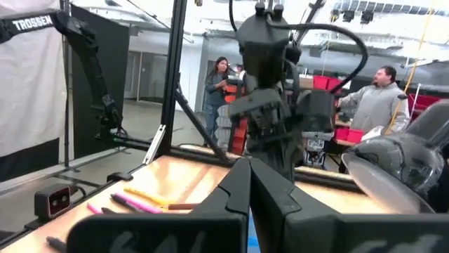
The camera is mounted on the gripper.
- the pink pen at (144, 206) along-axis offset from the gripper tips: 11 inches
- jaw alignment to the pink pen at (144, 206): 7 inches to the left, 10 inches down
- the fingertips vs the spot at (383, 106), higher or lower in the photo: lower
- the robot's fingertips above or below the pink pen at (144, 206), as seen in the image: above
